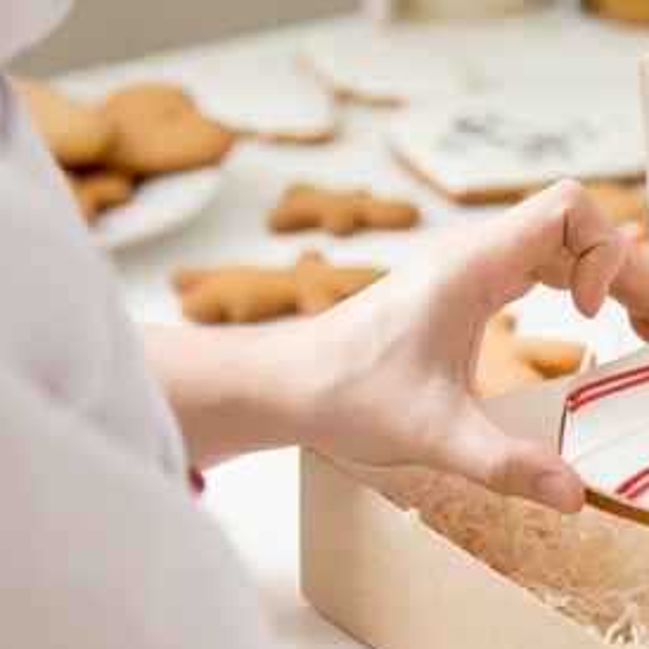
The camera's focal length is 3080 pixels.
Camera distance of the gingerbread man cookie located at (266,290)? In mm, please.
1446mm

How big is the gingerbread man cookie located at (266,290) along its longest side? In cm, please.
9.8cm

